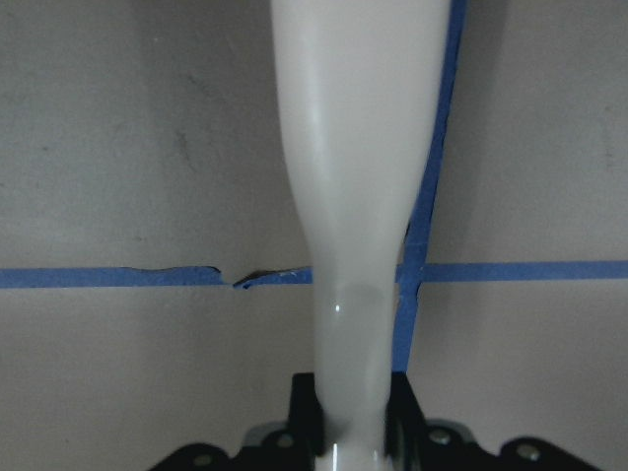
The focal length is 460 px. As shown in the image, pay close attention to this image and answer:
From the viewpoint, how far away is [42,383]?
0.227 meters

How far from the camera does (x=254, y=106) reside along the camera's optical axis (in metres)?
0.162

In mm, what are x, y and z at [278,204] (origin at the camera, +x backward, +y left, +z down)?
(-182, 14, -12)

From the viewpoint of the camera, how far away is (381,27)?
9.9 cm

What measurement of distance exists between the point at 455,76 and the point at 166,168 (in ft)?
0.363

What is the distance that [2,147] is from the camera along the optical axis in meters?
0.165

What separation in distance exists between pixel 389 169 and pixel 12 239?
6.30 inches

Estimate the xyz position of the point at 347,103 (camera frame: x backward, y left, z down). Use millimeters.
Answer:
(-103, -8, -30)

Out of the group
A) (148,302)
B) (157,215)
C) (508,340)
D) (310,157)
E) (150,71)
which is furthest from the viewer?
(508,340)

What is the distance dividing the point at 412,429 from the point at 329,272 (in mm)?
47

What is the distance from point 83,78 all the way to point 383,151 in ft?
0.362

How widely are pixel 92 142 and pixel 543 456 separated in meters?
0.169

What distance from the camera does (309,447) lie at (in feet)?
0.369

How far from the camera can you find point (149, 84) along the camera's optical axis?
15.6 cm

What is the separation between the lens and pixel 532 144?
0.569 feet

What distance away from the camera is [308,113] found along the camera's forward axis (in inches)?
4.19

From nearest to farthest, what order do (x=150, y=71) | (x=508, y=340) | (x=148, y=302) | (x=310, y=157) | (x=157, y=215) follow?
(x=310, y=157) → (x=150, y=71) → (x=157, y=215) → (x=148, y=302) → (x=508, y=340)

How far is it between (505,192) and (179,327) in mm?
155

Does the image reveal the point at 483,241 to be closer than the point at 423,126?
No

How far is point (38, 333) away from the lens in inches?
8.28

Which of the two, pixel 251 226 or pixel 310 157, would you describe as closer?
pixel 310 157

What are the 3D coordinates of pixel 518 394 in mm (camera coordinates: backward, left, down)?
(-247, -111, 87)
